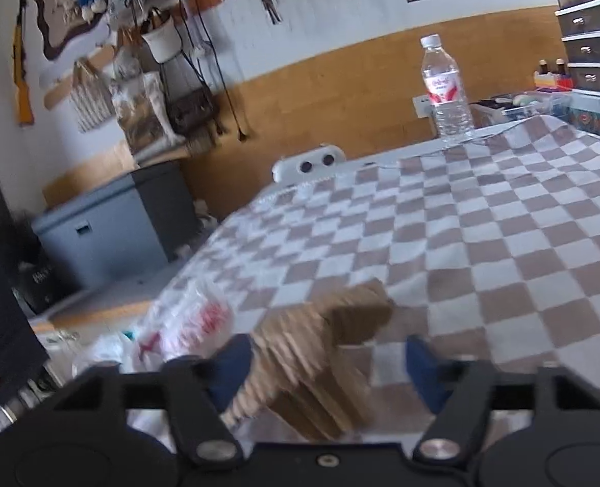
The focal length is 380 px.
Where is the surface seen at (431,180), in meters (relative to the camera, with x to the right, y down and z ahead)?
(0.188, -0.091, 0.519)

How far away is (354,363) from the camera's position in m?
0.235

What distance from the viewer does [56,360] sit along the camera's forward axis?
4.973 feet

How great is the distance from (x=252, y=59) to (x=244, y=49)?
0.058 m

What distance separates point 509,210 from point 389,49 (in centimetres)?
113.3

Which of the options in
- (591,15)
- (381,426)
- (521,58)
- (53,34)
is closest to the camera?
(381,426)

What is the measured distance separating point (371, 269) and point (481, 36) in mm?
1277

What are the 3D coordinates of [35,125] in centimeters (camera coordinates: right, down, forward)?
(-150.5, -66.3, 168.6)

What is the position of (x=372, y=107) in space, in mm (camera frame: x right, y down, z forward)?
(266, -512, 1346)

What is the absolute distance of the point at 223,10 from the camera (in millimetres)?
1300

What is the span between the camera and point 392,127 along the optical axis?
1356 millimetres

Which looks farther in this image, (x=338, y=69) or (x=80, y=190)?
(x=80, y=190)

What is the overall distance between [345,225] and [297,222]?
94 mm

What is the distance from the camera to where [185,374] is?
8.6 cm

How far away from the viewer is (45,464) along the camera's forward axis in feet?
0.147

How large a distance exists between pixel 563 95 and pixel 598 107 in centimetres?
19.6

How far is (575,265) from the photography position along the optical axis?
0.753ft

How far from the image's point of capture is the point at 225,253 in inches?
21.29

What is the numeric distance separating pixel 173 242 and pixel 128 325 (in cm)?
36.3

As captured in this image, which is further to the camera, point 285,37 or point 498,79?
point 285,37

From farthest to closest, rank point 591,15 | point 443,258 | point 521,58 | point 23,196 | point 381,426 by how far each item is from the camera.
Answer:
point 23,196 → point 521,58 → point 591,15 → point 443,258 → point 381,426

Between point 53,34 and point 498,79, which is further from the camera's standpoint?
point 53,34

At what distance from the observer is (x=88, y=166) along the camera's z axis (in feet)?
5.604
